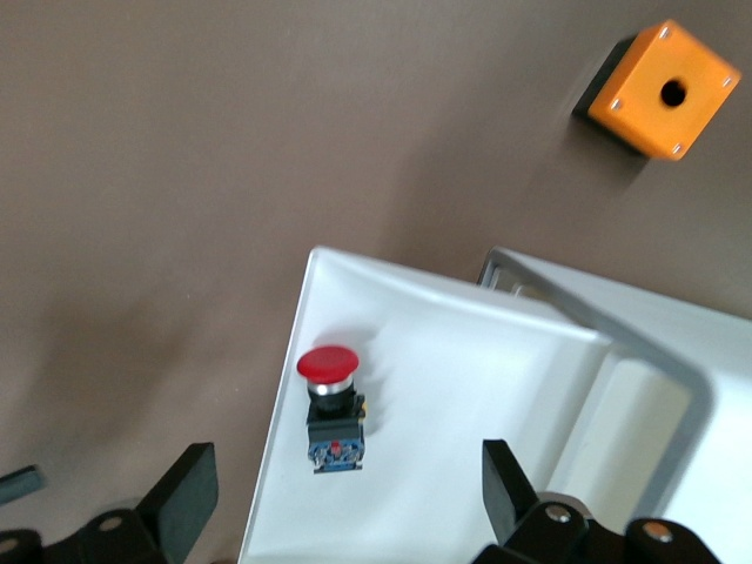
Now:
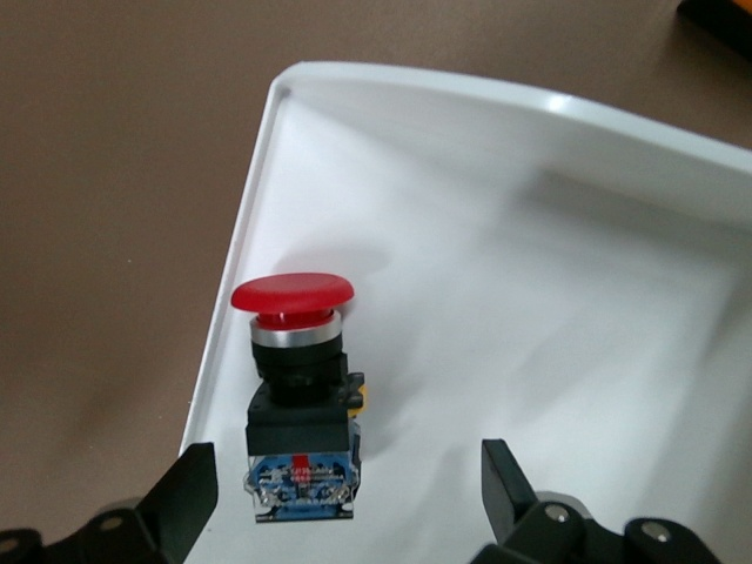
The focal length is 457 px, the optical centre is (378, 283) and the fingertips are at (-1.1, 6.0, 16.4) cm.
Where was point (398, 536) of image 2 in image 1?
[386, 476]
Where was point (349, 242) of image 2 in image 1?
[354, 327]
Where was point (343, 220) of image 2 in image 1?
[350, 315]
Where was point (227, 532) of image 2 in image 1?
[297, 478]
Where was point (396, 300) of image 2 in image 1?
[380, 355]
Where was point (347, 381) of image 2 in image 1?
[356, 401]
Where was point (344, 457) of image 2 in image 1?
[357, 440]
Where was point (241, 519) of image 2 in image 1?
[306, 472]
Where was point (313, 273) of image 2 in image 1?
[335, 347]
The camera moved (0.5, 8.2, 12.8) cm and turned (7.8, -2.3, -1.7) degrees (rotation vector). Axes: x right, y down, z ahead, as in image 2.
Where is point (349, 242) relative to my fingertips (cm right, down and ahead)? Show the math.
Match in image 1: (354, 327)
Lens distortion: small
Corrected for the turn = (354, 327) rotated by (-7.8, 2.3, 1.7) degrees = (370, 390)
Disparity in y = 390 − 242 = 148 px
Pixels from centre = 390 − 283 = 107 px
Depth = (focal length × move down − pixels from centre × move ahead) ÷ disparity = (457 × 8.2 − 107 × 12.8) ÷ 148 = (3747.4 − 1369.6) ÷ 148 = 2377.8 ÷ 148 = 16.1 cm
Right of the camera = (x − centre x) × depth ÷ focal length = (349 − 378) × 16.1 ÷ 457 = -1.0 cm
Down from the camera = (y − centre y) × depth ÷ focal length = (242 − 283) × 16.1 ÷ 457 = -1.4 cm
From the fingertips = (right, down, depth) − fingertips = (-1.0, -1.4, 16.1) − (-1.1, 6.0, 16.4) = (0.1, -7.4, -0.3) cm
Is that point where the fingertips would close? no
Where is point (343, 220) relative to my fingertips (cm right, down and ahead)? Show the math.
Match in image 1: (350, 315)
Lens distortion: small
Corrected for the turn = (350, 315) rotated by (-7.8, 2.3, 1.7) degrees = (366, 378)
Disparity in y = 378 − 220 = 158 px
Pixels from centre = 378 − 283 = 95 px
Depth = (focal length × move down − pixels from centre × move ahead) ÷ disparity = (457 × 8.2 − 95 × 12.8) ÷ 158 = (3747.4 − 1216) ÷ 158 = 2531.4 ÷ 158 = 16.0 cm
Right of the camera = (x − centre x) × depth ÷ focal length = (343 − 378) × 16.0 ÷ 457 = -1.2 cm
Down from the camera = (y − centre y) × depth ÷ focal length = (220 − 283) × 16.0 ÷ 457 = -2.2 cm
From the fingertips = (right, down, depth) − fingertips = (-1.2, -2.2, 16.0) − (-1.1, 6.0, 16.4) = (-0.1, -8.2, -0.4) cm
Is that point where the fingertips would close? no
